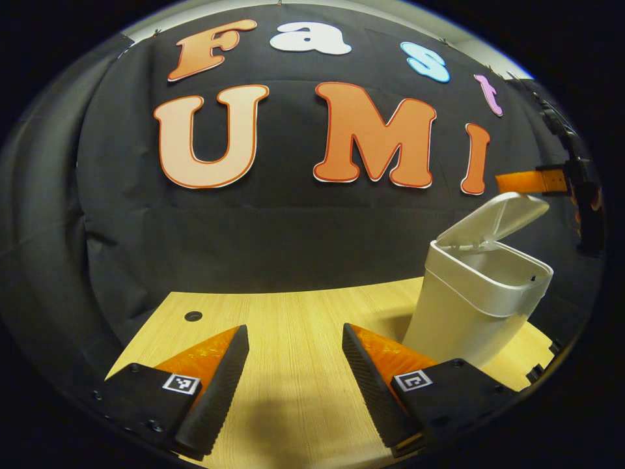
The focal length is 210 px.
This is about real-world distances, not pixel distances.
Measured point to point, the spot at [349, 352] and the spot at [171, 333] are 52.3 cm apart.
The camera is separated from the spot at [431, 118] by 46.4 cm.
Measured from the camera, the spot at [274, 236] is 54.7 cm away.
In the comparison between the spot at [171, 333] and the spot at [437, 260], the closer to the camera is the spot at [437, 260].
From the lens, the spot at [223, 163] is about 44.9 cm away.
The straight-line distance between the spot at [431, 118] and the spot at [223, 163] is 61.6 cm.
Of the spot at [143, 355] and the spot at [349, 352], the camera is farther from the spot at [143, 355].
